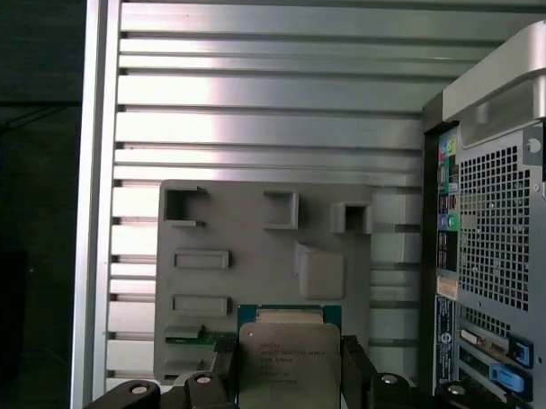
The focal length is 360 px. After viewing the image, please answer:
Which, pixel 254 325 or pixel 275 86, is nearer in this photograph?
pixel 254 325

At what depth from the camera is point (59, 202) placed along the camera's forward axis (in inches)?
47.93

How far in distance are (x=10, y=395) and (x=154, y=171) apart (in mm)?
1300

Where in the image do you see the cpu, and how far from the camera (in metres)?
[287,364], 0.147 metres

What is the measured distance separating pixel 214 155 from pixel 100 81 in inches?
5.82

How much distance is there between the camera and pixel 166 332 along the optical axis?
1.104ft

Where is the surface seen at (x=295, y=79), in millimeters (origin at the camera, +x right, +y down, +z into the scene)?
(24, -132, 381)

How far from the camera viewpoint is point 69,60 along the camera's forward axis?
1252 mm

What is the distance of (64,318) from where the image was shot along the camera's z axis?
118.8 centimetres

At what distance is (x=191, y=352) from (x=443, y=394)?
29.9 centimetres

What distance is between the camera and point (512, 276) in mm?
244

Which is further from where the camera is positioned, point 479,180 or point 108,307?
point 108,307

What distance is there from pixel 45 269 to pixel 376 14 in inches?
50.46

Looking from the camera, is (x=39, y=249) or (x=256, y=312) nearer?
(x=256, y=312)

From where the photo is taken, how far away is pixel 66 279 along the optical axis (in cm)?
119.7

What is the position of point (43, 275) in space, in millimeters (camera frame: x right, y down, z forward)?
(-788, 244, 1198)

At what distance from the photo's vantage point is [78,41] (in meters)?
1.255

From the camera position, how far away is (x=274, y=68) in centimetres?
38.1
